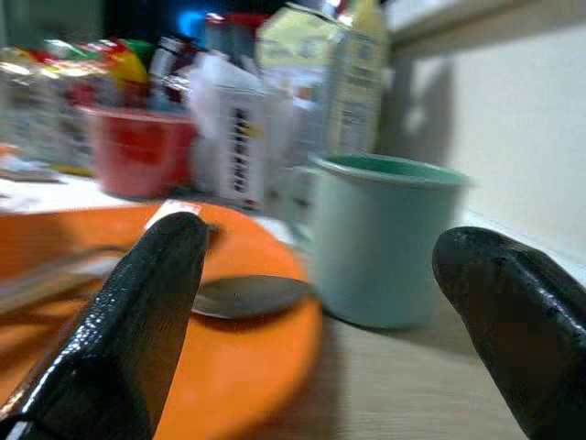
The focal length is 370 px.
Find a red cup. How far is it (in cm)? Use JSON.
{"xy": [141, 147], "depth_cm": 36.1}
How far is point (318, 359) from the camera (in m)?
0.160
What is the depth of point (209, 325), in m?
0.170
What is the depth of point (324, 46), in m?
0.373
